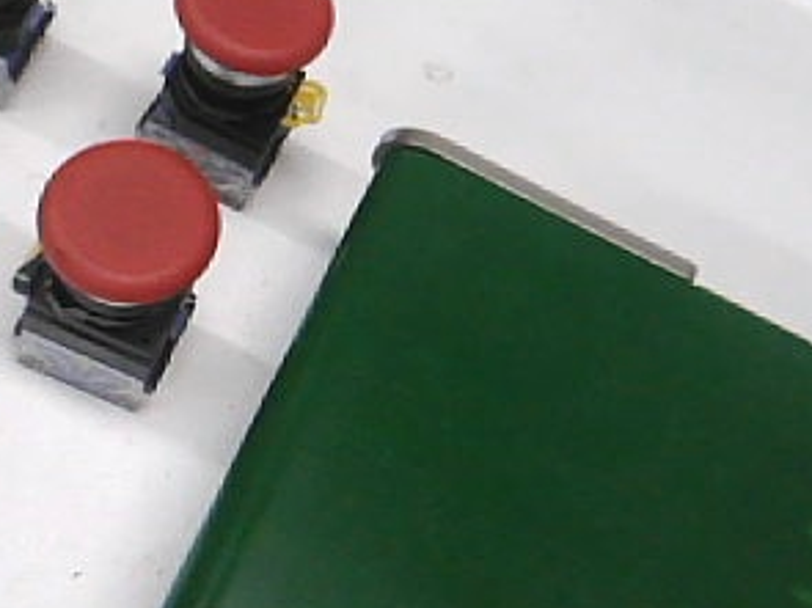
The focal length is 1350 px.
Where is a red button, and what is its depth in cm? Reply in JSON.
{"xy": [130, 213], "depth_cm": 28.2}
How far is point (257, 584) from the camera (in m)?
0.261
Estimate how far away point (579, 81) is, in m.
0.426
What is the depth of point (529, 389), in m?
0.297
